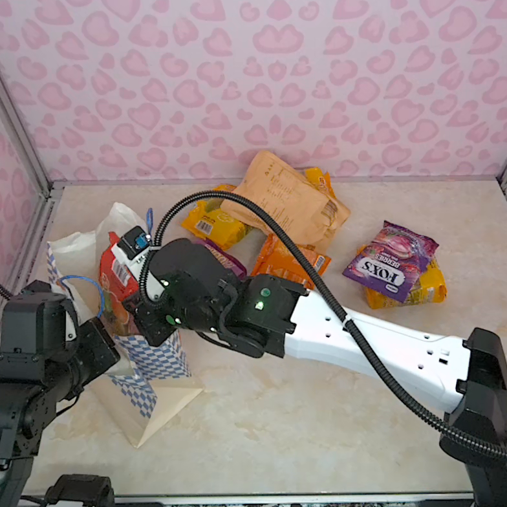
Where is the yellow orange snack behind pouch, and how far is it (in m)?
(315, 172), 1.198 m
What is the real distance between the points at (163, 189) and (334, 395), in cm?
64.2
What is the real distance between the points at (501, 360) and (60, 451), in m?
0.715
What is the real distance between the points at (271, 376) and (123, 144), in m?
0.643
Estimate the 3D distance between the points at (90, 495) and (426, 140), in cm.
101.0
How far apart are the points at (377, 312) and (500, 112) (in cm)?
55.4
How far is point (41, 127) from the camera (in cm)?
112.5
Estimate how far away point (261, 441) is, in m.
0.833
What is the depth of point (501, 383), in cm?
51.3
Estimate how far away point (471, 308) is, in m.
1.006
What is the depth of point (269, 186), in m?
1.072
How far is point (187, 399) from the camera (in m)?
0.880
